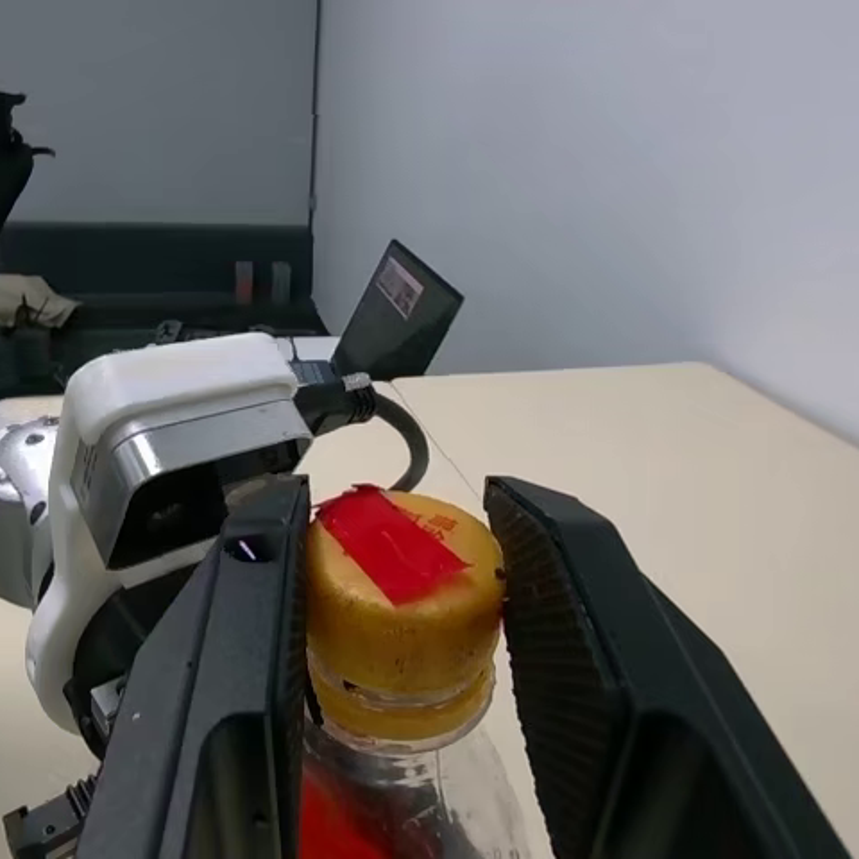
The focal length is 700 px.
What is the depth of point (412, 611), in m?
0.082
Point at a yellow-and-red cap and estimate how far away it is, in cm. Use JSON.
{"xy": [399, 600], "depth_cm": 8.3}
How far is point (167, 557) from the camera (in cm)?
14.9
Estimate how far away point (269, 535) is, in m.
0.077
